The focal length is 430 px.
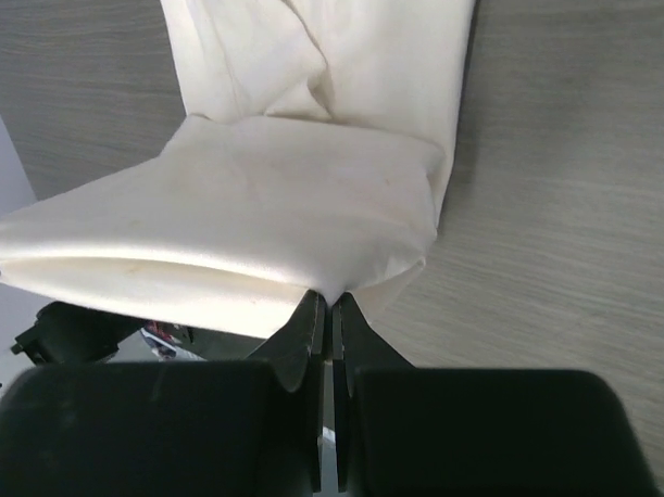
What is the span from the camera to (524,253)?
26.2cm

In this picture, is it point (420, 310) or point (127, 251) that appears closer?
point (127, 251)

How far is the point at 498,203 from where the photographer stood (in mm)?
258

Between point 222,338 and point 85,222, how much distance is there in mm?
342

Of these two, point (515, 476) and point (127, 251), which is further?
point (127, 251)

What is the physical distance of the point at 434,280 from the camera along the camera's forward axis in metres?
0.311

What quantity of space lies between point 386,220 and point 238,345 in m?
0.362

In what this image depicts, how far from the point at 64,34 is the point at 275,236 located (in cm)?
42.0

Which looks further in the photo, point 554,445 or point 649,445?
point 649,445

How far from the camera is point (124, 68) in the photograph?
0.404 m

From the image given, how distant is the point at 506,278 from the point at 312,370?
0.233 m

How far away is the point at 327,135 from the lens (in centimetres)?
27.2

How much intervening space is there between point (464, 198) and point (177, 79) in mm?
267

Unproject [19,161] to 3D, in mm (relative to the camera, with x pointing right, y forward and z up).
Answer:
(-518, 704, 145)

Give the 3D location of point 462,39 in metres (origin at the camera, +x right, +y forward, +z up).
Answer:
(0.069, 0.222, 0.111)

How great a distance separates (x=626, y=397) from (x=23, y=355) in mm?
579

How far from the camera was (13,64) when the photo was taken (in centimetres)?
52.4

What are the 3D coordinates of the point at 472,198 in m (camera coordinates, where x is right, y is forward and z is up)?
(0.088, 0.265, 0.032)

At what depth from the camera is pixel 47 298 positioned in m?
0.805

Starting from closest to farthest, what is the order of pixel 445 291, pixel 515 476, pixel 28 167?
pixel 515 476 < pixel 445 291 < pixel 28 167

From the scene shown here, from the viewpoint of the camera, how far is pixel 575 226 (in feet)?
0.781

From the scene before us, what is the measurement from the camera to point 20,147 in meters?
0.627

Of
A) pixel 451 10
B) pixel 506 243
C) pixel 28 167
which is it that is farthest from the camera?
pixel 28 167
